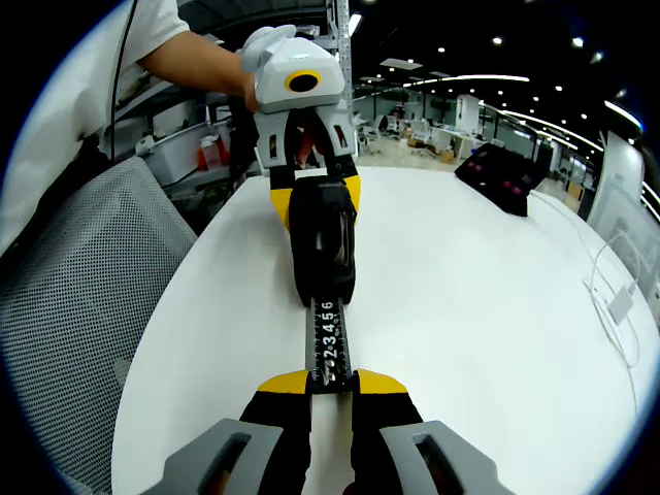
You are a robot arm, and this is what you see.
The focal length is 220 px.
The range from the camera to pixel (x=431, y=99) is 413 centimetres.
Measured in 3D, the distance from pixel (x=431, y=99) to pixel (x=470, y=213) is 614 centimetres.
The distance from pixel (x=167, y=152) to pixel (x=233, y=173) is 43 centimetres.
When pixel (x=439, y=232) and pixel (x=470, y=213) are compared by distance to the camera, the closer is pixel (x=439, y=232).
